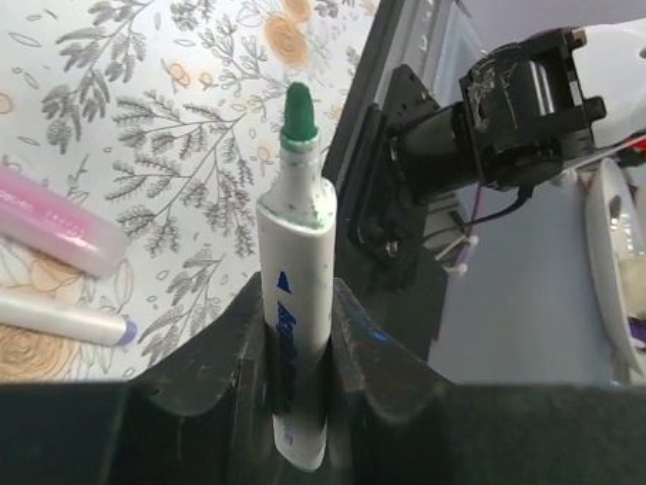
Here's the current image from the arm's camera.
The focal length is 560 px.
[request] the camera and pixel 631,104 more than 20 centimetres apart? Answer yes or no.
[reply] Yes
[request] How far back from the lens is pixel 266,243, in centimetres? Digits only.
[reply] 9.0
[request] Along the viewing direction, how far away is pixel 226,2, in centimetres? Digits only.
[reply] 34.2
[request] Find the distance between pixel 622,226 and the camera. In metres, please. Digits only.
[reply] 0.841
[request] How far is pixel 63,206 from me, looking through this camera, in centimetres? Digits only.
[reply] 22.0
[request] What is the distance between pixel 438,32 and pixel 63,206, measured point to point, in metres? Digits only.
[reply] 0.468
